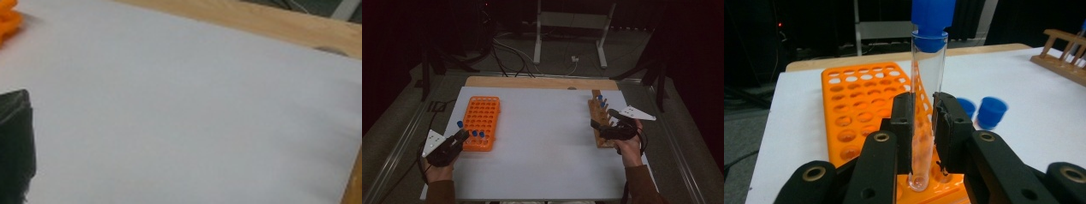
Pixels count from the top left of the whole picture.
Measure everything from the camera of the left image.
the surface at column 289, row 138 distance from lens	0.301 meters
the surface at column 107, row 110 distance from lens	0.349 meters
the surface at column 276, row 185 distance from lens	0.271 meters
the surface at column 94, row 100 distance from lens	0.360 meters
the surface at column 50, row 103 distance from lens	0.365 meters
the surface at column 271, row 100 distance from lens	0.335 meters
